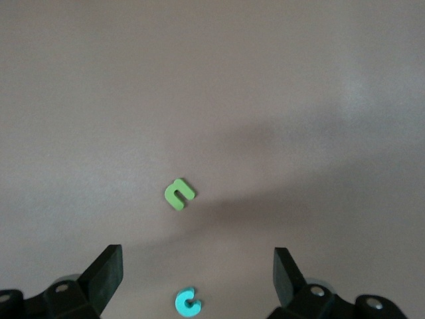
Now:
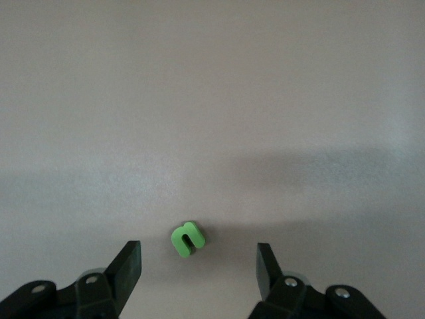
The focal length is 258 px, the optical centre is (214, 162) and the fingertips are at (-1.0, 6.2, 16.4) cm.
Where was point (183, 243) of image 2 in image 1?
[176, 198]
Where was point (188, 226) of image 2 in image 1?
[178, 182]
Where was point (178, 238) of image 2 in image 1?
[171, 194]
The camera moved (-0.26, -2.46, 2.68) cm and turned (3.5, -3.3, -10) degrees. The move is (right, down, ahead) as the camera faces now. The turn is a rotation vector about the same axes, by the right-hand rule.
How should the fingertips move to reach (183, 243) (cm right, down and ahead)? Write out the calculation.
In image 1: (176, 198)
Lens distortion: small
Without the rotation = (176, 198) rotated by (-3.5, 3.3, 10) degrees = (184, 208)
Parallax in y = 208 - 243 = -35 px
Pixels from centre = 208 - 162 = 46 px
Depth = (focal length * move down - pixels from centre * move ahead) / parallax = (258 * (-2.46) - 46 * 2.68) / (-35) = (-634.68 - 123.28) / (-35) = -757.96 / (-35) = 21.7 cm
Right of the camera = (x - centre x) * depth / focal length = (183 - 214) * 21.7 / 258 = -2.6 cm
Down from the camera = (y - centre y) * depth / focal length = (243 - 162) * 21.7 / 258 = 6.8 cm
Offset = (right, down, depth) - fingertips = (-2.6, 6.8, 21.7) - (-1.0, 6.2, 16.4) = (-1.6, 0.6, 5.3) cm
Between the fingers? no
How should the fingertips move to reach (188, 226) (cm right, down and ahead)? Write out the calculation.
In image 1: (178, 182)
Lens distortion: small
Without the rotation = (178, 182) rotated by (-3.5, 3.3, 10) degrees = (189, 192)
Parallax in y = 192 - 226 = -34 px
Pixels from centre = 192 - 162 = 30 px
Depth = (focal length * move down - pixels from centre * move ahead) / parallax = (258 * (-2.46) - 30 * 2.68) / (-34) = (-634.68 - 80.4) / (-34) = -715.08 / (-34) = 21.0 cm
Right of the camera = (x - centre x) * depth / focal length = (188 - 214) * 21.0 / 258 = -2.1 cm
Down from the camera = (y - centre y) * depth / focal length = (226 - 162) * 21.0 / 258 = 5.2 cm
Offset = (right, down, depth) - fingertips = (-2.1, 5.2, 21.0) - (-1.0, 6.2, 16.4) = (-1.1, -1.0, 4.6) cm
Between the fingers? no
